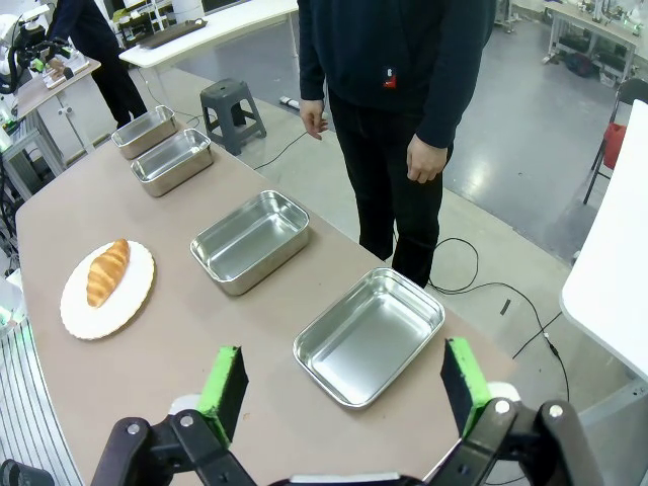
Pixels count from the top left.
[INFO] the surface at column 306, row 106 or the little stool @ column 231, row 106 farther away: The little stool @ column 231, row 106
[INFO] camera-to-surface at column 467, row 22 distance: 52.8 cm
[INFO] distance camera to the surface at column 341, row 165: 217.6 cm
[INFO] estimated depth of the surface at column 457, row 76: 61.9 cm
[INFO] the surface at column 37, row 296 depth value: 62.5 cm
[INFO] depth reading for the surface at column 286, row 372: 48.5 cm
